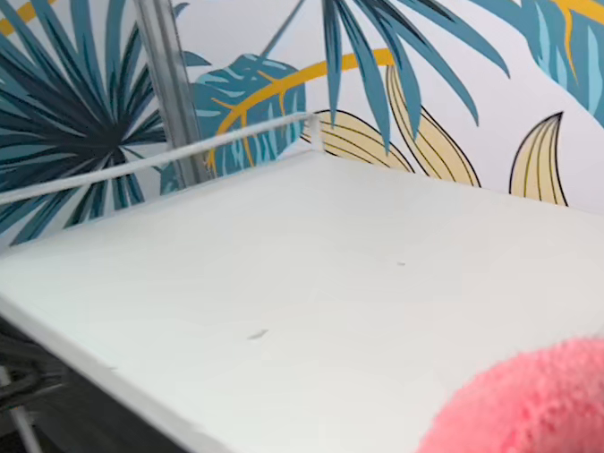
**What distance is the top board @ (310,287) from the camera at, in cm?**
Depth: 25.5 cm.

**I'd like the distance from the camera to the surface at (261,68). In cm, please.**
About 79.9 cm.

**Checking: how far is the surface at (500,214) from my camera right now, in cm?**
I'd say 28.9 cm.

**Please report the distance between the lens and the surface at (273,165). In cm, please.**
Maybe 40.7 cm.

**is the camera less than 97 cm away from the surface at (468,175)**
yes

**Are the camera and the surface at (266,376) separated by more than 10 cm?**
yes

